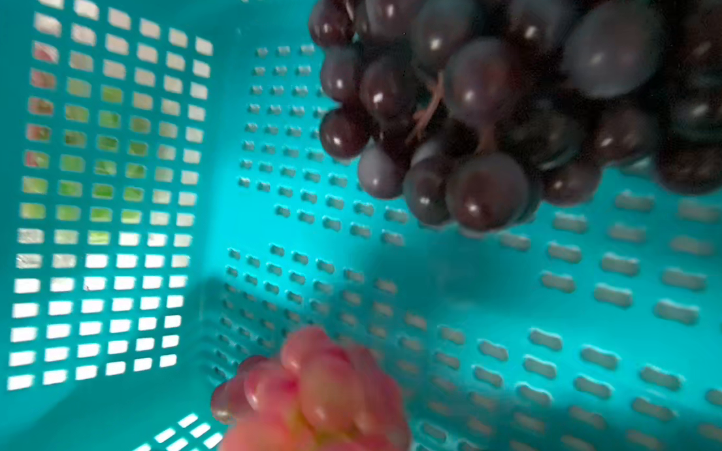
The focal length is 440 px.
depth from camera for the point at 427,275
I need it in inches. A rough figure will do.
Estimated at 7 in.

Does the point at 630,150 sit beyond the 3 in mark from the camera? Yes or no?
yes

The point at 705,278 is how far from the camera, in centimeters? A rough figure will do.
Approximately 13 cm.

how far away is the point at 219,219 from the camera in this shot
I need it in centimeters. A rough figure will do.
Close to 24 cm.

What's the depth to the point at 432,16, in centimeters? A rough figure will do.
Estimated at 11 cm.

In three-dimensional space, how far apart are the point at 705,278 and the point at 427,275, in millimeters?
Roughly 80 mm in a straight line.

